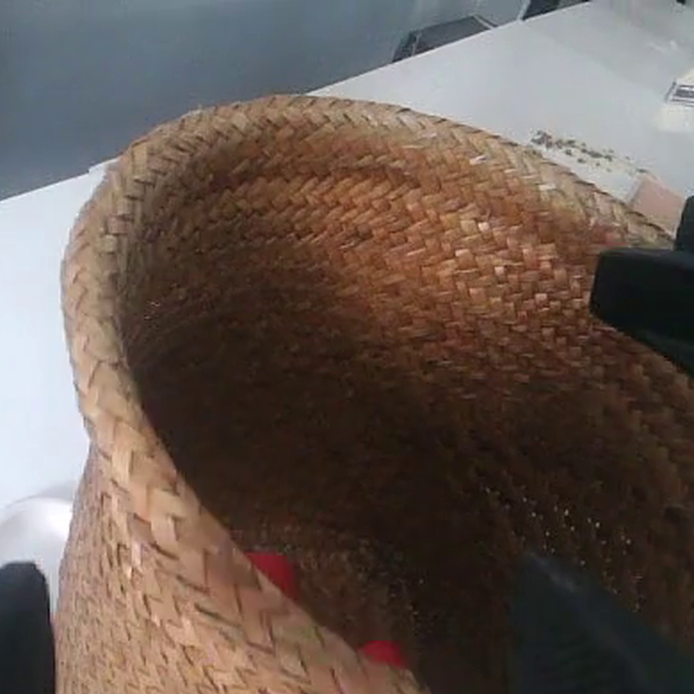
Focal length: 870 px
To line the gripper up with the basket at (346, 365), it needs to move 33 mm to the right.
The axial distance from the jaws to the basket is 272 mm.
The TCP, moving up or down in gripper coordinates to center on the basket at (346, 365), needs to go 57 mm down.
